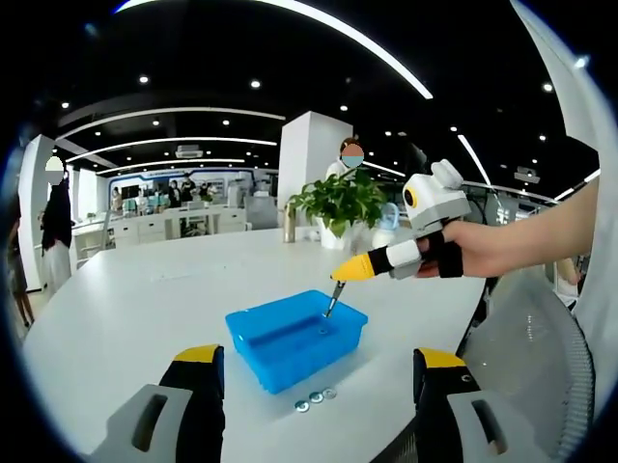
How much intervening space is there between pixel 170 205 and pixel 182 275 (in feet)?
14.211

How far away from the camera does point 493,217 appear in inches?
155.45

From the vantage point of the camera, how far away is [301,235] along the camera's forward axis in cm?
108.3

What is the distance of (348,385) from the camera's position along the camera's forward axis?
8.38 inches

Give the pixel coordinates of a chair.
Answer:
(541, 328)

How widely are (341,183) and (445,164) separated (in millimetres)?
569

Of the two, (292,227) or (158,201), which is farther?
(158,201)

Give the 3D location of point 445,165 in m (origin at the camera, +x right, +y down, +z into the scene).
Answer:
(0.146, -0.100, 0.192)

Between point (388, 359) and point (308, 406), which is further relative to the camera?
point (388, 359)

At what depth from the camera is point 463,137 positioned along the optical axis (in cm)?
253.3

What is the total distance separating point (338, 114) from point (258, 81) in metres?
1.530

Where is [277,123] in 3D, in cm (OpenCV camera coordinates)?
(-86.1, -250.7, 339.9)

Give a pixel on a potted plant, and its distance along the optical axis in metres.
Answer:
(337, 203), 0.708 metres

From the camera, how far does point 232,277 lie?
0.513 m

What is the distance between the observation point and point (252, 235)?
3.362 feet

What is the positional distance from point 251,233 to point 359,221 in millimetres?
624

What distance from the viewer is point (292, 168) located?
2.930 metres

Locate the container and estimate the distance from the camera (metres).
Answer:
(290,340), 0.288 metres

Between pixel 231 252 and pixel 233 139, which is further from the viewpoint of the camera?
pixel 233 139

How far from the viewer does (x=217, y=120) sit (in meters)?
2.926
